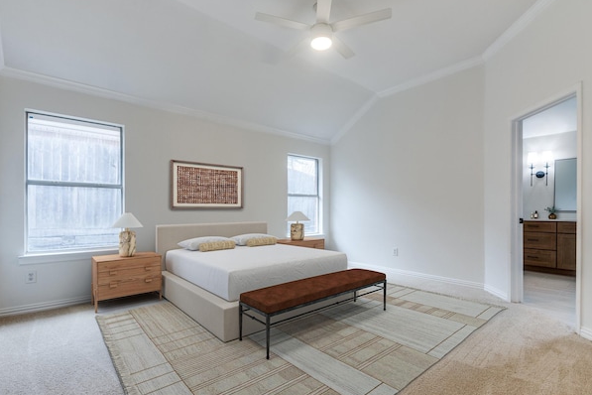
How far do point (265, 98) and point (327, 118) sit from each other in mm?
1481

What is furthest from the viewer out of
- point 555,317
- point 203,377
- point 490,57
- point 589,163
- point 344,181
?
point 344,181

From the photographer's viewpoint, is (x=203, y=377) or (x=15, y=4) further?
(x=15, y=4)

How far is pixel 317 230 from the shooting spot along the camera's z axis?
6.49m

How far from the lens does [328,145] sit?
6573 mm

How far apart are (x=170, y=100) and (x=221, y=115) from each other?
84 cm

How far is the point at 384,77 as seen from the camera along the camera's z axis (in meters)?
4.91

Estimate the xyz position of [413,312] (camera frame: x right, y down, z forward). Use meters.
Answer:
(1.31, 1.28, 3.29)

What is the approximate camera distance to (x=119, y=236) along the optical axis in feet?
12.2

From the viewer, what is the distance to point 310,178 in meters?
6.43

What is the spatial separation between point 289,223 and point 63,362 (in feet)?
13.5

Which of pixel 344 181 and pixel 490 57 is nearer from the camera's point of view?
pixel 490 57

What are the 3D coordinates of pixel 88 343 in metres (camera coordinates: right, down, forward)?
(-1.81, 1.28, 2.58)

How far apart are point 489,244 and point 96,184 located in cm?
533

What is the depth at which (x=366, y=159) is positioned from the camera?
5.77m

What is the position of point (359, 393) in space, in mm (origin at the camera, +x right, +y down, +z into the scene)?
(396, 1223, 1833)

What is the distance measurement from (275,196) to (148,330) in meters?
3.31

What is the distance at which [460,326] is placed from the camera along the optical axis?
288cm

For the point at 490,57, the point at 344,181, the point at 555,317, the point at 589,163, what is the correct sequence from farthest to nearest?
1. the point at 344,181
2. the point at 490,57
3. the point at 555,317
4. the point at 589,163

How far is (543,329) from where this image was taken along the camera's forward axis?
2778 mm

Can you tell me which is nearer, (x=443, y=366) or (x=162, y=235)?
(x=443, y=366)

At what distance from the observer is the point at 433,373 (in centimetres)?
206

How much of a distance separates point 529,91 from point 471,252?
2.21 m
